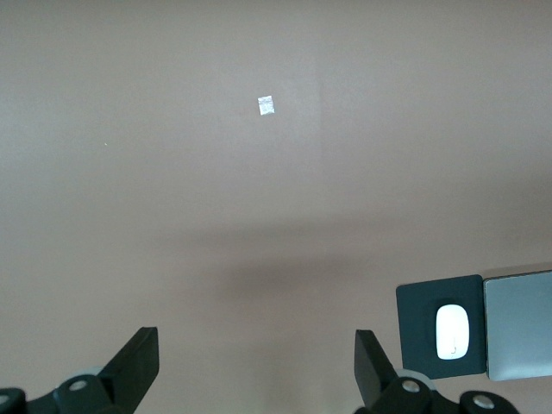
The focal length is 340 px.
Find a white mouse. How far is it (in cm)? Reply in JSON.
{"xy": [451, 323], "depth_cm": 62.3}
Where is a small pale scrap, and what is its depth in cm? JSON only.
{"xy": [265, 103], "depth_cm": 57.6}
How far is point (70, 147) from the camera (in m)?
0.60
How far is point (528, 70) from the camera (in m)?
0.56
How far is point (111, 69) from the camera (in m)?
0.57
